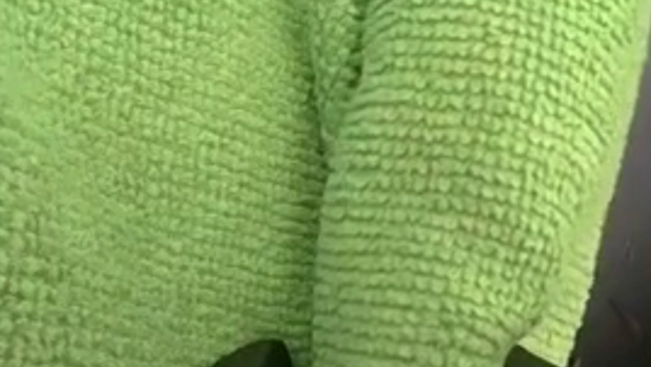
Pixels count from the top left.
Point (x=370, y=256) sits 9.9 centimeters from the camera.
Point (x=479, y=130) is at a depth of 9.9 centimeters.
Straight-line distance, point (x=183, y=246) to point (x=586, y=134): 5.5 centimeters.
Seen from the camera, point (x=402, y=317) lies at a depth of 9.6 centimeters.
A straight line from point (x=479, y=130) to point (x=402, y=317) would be 2.5 centimeters long.
